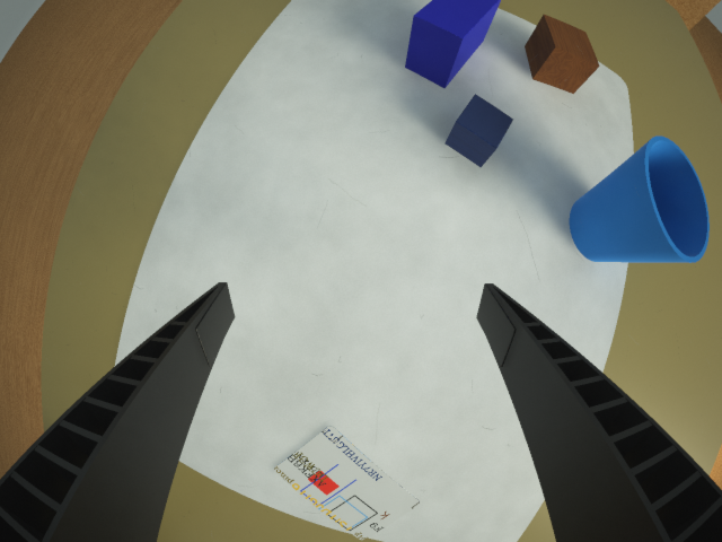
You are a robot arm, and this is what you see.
* **the spot at (433,352) depth beyond the cup located at (633,215):** 62 millimetres.
* **the cube located at (560,54) camera distance:** 157 millimetres.
* **measured distance the block located at (478,130) to the cube located at (560,54):** 113 millimetres.
* **the card located at (345,484) range from camera:** 166 millimetres.
* **camera-to-spot at (116,177) distance:** 190 millimetres.
* **depth reading for the block located at (478,130):** 159 millimetres.
* **the spot at (394,151) depth value:** 188 millimetres.
